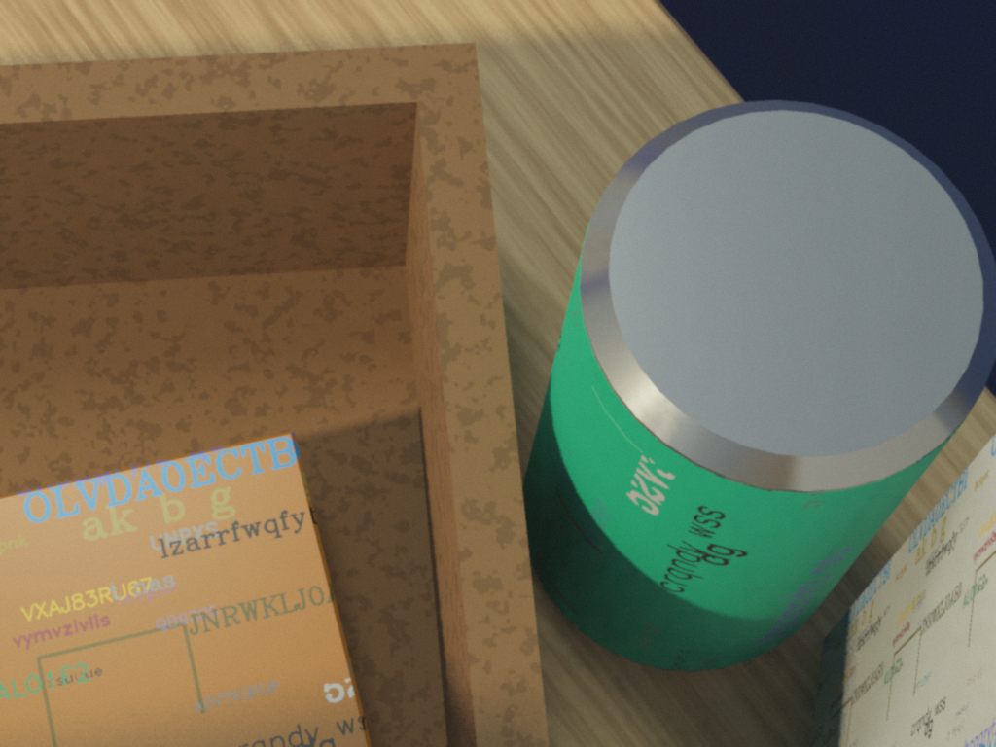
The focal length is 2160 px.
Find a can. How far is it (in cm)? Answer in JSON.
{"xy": [750, 377], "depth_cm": 32.5}
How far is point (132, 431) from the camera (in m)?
0.440
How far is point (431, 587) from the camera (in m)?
0.432
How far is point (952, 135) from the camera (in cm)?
104.2
